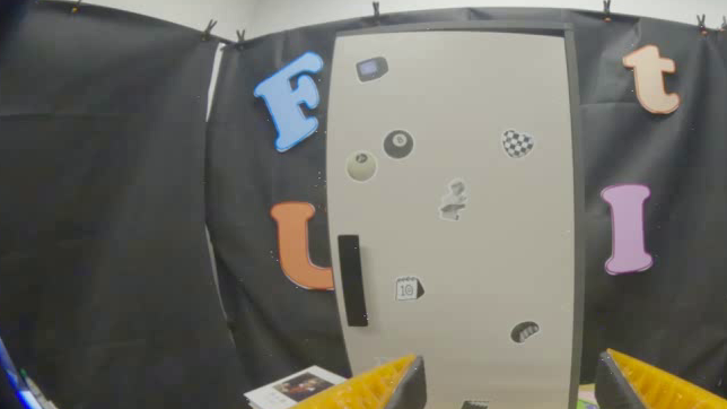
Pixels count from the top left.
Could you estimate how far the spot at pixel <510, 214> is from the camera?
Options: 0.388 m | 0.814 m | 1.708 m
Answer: 0.388 m
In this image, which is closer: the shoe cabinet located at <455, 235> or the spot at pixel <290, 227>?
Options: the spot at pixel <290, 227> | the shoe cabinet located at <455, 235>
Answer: the shoe cabinet located at <455, 235>
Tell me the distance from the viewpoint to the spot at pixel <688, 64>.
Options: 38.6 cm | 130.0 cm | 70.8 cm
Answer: 70.8 cm
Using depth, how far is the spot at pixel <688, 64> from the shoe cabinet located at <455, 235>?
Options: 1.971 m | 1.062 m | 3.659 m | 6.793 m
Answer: 1.062 m
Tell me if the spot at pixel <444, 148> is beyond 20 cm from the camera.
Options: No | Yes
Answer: Yes
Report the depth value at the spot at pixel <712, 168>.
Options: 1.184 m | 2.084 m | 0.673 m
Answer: 0.673 m
